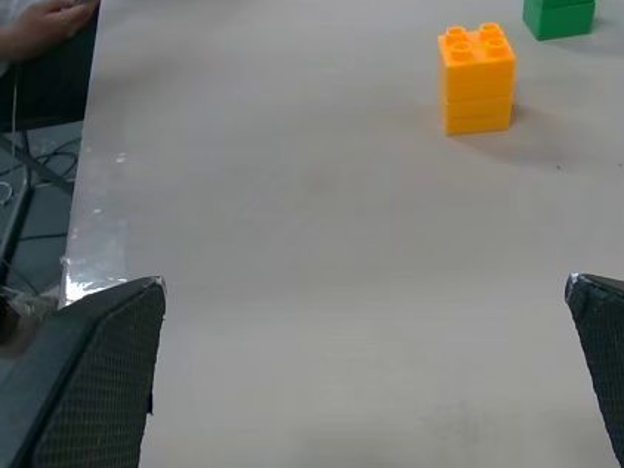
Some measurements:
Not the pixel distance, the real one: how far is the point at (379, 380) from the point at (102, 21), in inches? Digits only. 14.8
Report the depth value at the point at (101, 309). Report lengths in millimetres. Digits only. 78
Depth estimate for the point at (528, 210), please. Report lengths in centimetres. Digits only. 23.6
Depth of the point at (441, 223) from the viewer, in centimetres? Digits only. 23.7
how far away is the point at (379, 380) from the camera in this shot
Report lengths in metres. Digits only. 0.188
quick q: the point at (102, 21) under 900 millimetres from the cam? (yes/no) Yes.
